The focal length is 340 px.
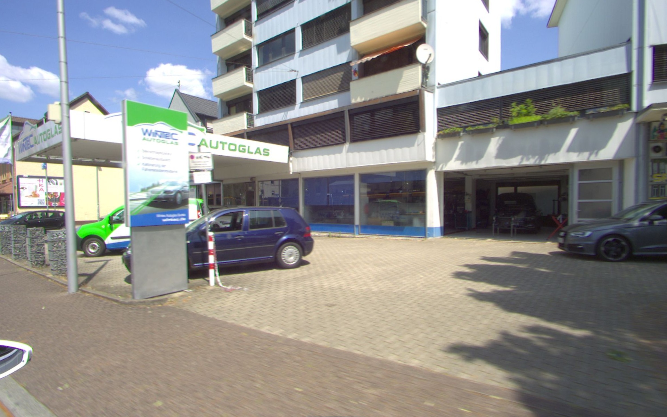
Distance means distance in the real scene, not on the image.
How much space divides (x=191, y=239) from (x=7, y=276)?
176 inches

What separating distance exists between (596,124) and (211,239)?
11.7m

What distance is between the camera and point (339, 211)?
1730 centimetres

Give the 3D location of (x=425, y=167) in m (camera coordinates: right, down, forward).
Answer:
(3.78, -1.87, 14.13)

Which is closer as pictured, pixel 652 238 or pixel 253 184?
pixel 652 238

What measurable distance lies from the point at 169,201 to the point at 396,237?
1047 centimetres

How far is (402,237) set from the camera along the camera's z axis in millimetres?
14545

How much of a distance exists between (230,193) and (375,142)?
12.6m

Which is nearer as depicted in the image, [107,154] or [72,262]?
[72,262]

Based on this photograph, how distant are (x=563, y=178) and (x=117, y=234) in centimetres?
2185

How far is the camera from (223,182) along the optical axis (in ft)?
75.5

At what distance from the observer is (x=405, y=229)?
14780 millimetres

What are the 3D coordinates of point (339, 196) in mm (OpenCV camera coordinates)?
(280, -885, 17046)

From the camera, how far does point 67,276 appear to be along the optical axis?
7.40m

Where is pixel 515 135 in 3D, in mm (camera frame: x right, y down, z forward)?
(6414, -2706, 12076)

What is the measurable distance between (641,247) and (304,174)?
1397 centimetres

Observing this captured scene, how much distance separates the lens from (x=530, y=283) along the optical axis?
6.02 metres

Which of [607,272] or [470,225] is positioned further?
[470,225]

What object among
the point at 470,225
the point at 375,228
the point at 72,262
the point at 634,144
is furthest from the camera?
the point at 470,225

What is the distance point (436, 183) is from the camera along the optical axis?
45.9ft

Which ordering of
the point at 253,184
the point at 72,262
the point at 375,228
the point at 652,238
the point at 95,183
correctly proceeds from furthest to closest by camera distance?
the point at 95,183 > the point at 253,184 > the point at 375,228 > the point at 652,238 > the point at 72,262

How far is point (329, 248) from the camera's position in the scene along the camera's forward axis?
11.6 metres

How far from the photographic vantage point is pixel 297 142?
58.4 ft
